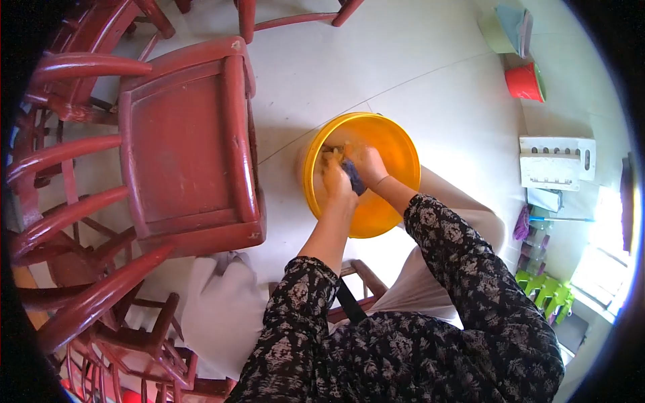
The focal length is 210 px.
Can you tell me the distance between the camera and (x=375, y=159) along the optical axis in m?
0.40

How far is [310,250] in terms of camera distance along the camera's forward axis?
336mm

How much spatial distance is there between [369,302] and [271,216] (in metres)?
0.40

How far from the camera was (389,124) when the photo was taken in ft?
1.30

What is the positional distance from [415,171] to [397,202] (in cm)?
13.3

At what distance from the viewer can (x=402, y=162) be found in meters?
0.49

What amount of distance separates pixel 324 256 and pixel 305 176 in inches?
6.21

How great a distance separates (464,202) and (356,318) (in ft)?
1.07

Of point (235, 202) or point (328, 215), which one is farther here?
point (328, 215)

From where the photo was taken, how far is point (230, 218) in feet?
1.05

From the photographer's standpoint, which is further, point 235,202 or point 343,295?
point 343,295

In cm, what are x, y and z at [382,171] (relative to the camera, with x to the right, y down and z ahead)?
(12.8, -6.5, 41.2)

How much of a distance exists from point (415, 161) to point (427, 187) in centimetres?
6.8

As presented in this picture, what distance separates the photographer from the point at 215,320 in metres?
0.19

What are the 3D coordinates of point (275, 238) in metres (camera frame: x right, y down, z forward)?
(-0.149, 0.116, 0.666)

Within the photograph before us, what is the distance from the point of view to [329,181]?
402 mm

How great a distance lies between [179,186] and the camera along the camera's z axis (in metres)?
0.29

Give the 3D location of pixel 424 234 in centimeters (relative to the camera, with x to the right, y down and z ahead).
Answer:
(17.5, 5.1, 31.5)

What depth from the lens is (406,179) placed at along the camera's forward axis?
0.50 meters

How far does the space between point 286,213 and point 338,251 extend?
352mm
